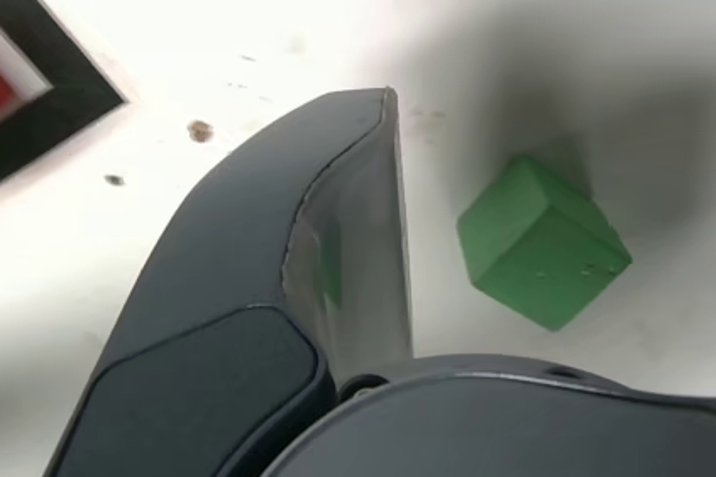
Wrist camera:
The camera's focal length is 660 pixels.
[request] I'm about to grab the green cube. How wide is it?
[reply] Width-wise, the green cube comes in at 5.3 centimetres.
